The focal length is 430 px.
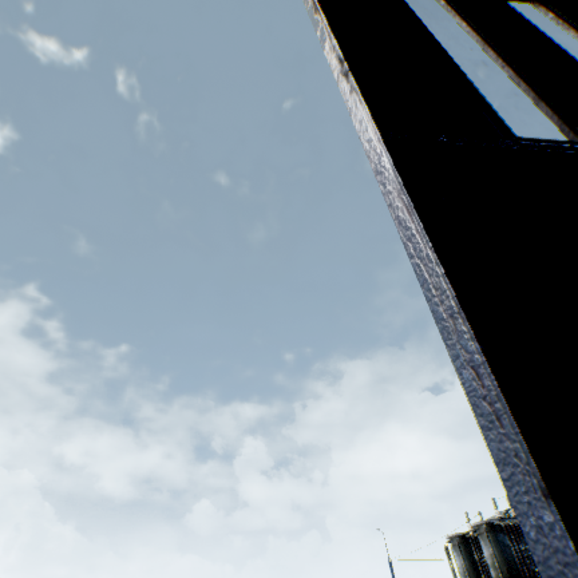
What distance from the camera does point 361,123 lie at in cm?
360

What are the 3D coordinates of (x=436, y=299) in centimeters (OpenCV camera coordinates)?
(78, 7, 238)

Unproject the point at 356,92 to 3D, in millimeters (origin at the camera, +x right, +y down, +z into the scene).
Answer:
(522, -1552, 3755)

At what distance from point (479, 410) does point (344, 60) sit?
3321 mm

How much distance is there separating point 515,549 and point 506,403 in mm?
21213

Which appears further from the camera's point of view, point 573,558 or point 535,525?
point 535,525

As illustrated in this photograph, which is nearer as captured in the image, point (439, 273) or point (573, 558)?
point (573, 558)

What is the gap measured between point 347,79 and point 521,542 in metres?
21.3

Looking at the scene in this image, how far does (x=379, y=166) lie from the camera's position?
3.22m

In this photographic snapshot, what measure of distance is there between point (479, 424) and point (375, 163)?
2.02 m

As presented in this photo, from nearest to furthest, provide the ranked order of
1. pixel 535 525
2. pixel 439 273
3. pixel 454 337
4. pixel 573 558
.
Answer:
pixel 573 558
pixel 535 525
pixel 454 337
pixel 439 273

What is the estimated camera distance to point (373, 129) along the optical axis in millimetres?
3359

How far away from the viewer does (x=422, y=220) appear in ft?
8.60

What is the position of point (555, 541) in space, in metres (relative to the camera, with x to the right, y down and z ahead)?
(0.95, 0.90, 1.52)

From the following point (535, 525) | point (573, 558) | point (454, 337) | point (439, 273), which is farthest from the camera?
point (439, 273)

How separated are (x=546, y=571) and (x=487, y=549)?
2090 centimetres

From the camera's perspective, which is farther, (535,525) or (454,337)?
(454,337)

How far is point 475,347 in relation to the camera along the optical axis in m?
2.04

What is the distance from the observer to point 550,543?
5.04ft

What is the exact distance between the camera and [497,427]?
1.85 m

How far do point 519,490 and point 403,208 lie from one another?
1.72 m

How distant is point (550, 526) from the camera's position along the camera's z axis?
1545mm

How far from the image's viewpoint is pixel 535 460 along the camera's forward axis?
5.43 ft
